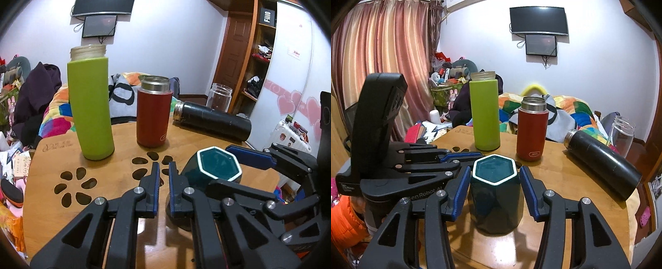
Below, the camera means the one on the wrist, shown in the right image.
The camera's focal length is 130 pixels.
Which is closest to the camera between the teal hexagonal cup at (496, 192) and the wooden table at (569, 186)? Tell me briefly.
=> The teal hexagonal cup is in front.
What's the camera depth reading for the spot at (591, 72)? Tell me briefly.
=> I'd estimate 1129 mm.
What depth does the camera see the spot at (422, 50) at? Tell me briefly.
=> Depth: 1459 mm.
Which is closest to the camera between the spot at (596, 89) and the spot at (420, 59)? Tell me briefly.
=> Pretty sure it's the spot at (596, 89).
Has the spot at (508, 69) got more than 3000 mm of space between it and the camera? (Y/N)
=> N.
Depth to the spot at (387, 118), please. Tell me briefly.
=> Somewhere near 72 mm.
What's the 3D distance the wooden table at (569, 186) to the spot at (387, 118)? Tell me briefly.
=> It's about 269 mm.
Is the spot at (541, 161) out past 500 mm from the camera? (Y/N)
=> N.
